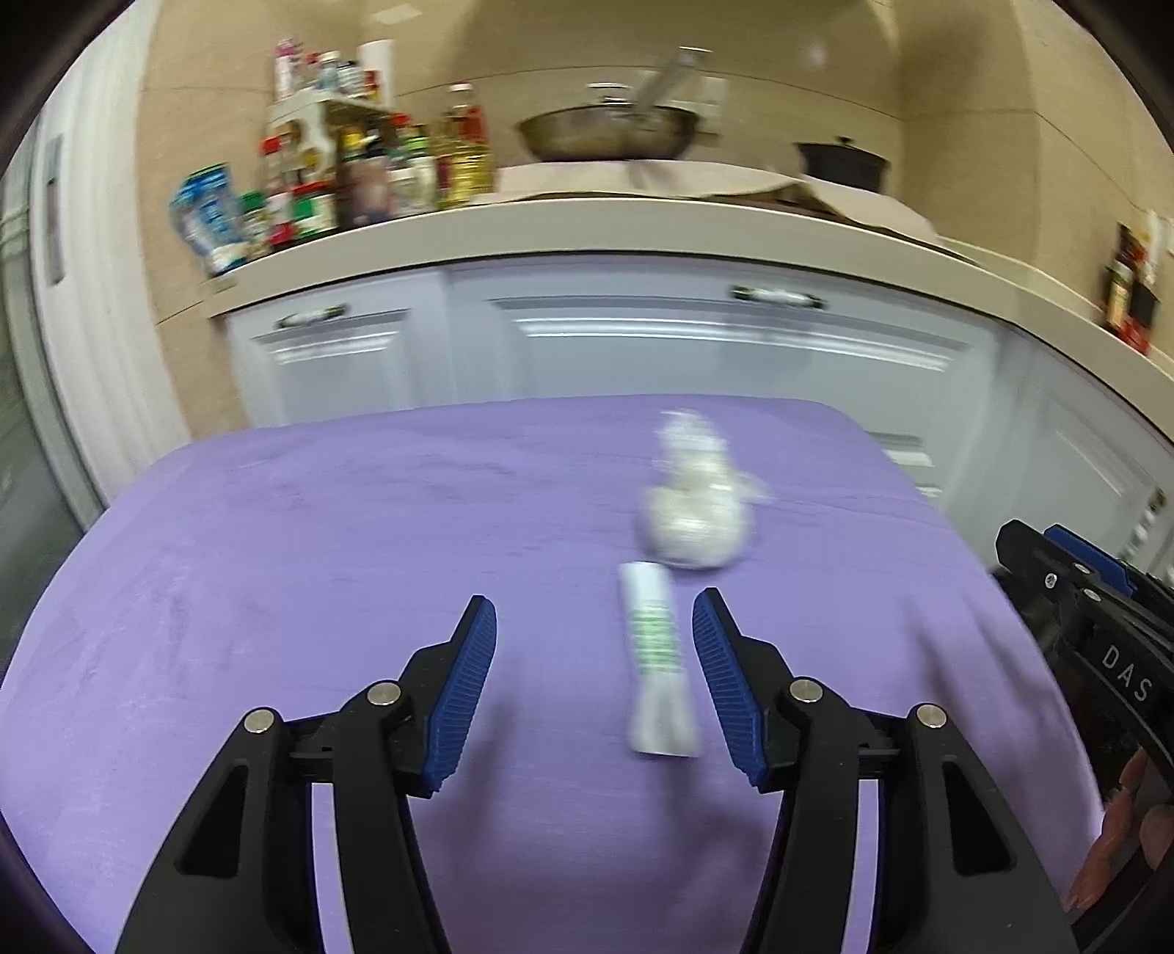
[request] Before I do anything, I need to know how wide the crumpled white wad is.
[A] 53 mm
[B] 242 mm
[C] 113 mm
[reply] A
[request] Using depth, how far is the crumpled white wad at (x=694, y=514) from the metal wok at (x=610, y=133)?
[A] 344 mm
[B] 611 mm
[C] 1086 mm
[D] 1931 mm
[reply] B
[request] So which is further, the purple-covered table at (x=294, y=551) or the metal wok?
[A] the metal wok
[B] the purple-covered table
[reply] A
